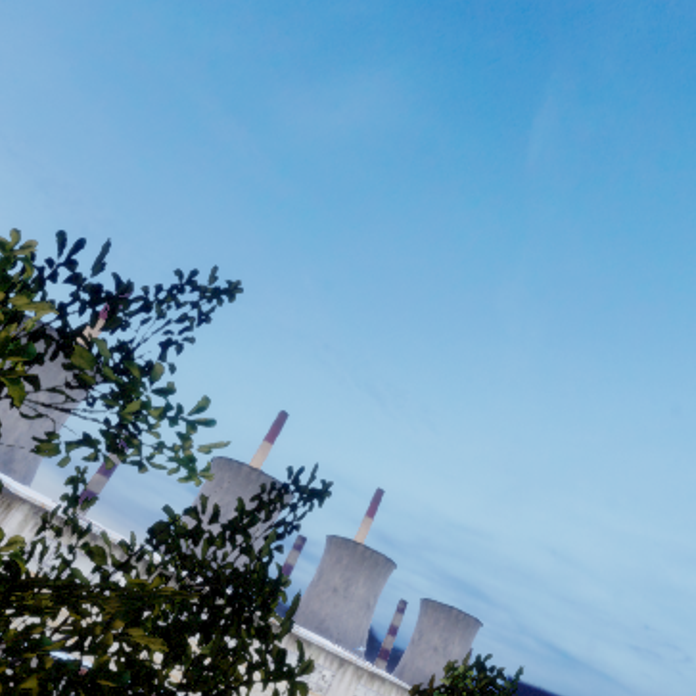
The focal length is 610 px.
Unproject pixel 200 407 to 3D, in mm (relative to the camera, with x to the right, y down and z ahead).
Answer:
(-1087, 449, 5007)

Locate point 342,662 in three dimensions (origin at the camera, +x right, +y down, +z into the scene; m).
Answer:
(0.03, 20.96, 42.58)

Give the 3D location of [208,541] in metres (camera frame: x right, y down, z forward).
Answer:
(-1.11, 1.60, 5.45)

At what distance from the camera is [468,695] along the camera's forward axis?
1104 centimetres

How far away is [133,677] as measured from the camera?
14.7 ft

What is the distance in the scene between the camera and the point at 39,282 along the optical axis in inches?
193

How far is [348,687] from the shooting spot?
42.8 meters

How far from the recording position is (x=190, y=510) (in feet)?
18.4

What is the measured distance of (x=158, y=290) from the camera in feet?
19.7

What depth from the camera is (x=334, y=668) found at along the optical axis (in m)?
42.1

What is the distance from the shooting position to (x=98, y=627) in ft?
10.7

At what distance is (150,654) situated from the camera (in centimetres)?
580
